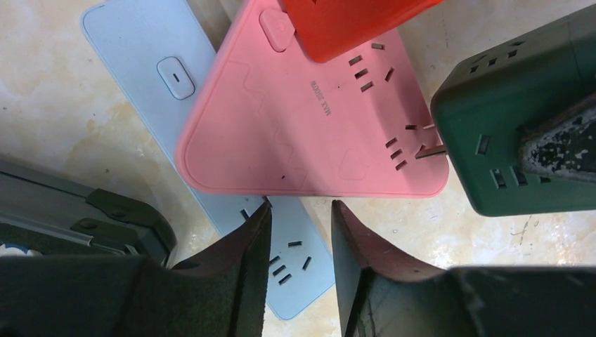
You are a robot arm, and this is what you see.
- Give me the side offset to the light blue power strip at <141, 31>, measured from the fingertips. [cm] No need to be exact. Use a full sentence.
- The lateral offset of the light blue power strip at <141, 31> from the gripper fingertips is 7 cm to the left.
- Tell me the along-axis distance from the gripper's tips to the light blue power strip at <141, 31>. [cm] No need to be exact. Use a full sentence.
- The fingertips would draw even with the light blue power strip at <141, 31> after a forward move of 4 cm.
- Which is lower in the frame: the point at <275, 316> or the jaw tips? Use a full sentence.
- The point at <275, 316> is lower in the frame.
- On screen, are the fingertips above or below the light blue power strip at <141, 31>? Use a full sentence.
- The fingertips appear below the light blue power strip at <141, 31> in the photo.
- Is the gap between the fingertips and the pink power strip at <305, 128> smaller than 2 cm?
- no
